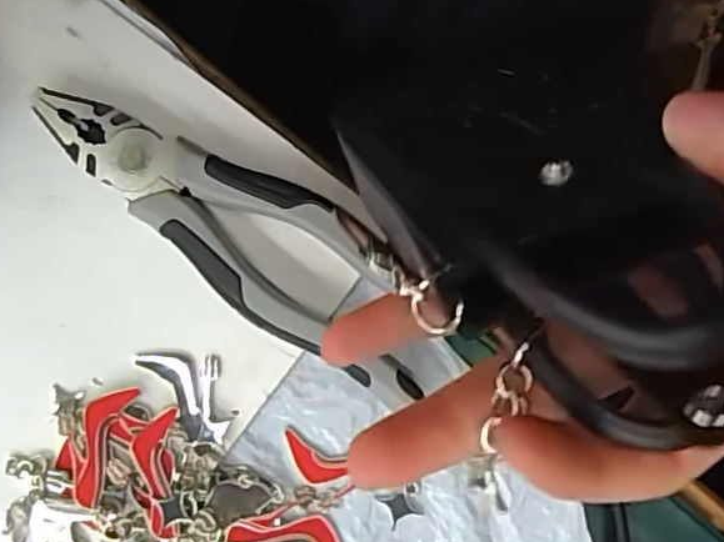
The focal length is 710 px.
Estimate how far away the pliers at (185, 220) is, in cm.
28.5
